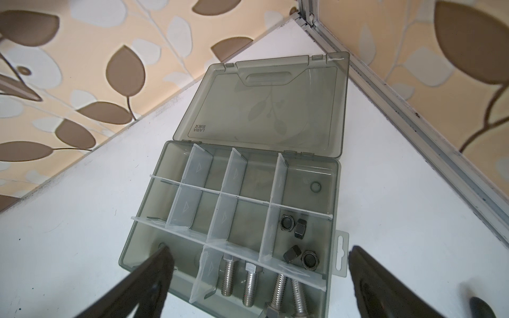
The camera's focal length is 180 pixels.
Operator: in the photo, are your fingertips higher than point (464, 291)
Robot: yes
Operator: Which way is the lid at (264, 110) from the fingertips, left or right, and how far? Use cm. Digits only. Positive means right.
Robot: +1.1
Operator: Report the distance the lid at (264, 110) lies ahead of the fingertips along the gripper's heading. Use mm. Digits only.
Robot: 270
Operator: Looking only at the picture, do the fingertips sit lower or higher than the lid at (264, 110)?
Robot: lower
